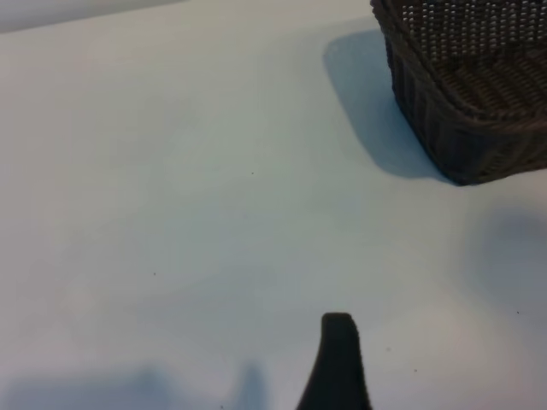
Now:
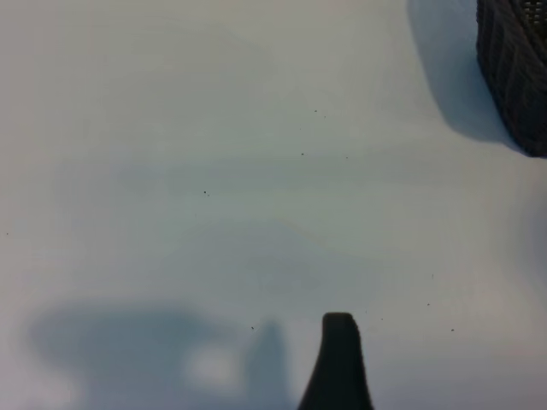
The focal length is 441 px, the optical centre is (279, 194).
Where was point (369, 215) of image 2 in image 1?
[323, 270]
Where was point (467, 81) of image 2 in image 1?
[391, 122]
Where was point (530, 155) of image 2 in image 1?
[459, 185]
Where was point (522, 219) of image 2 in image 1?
[462, 249]
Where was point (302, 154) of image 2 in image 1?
[250, 219]
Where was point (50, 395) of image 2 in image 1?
out of view
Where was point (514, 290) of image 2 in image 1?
[466, 320]
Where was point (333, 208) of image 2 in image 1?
[288, 269]
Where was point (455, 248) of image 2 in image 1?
[407, 288]
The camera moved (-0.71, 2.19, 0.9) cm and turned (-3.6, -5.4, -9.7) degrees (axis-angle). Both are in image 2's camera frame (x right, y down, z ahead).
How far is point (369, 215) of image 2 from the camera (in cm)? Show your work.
In image 1: (323, 270)
Lens distortion: small
Corrected for the turn = (323, 270) rotated by (3.6, 5.4, 9.7) degrees = (353, 252)
Shift in y = 252 - 215 = 37 px
Pixels from centre = 252 - 194 = 58 px
Depth = (focal length * move down - pixels from centre * move ahead) / shift = (441 * 2.19 - 58 * 0.9) / 37 = (965.79 - 52.2) / 37 = 913.59 / 37 = 24.7 cm
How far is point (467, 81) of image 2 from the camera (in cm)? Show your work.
In image 1: (391, 122)
Lens distortion: small
Corrected for the turn = (391, 122) rotated by (3.6, 5.4, 9.7) degrees = (451, 115)
Shift in y = 115 - 81 = 34 px
Pixels from centre = 115 - 194 = -79 px
Depth = (focal length * move down - pixels from centre * move ahead) / shift = (441 * 2.19 - (-79) * 0.9) / 34 = (965.79 - (-71.1)) / 34 = 1036.89 / 34 = 30.5 cm
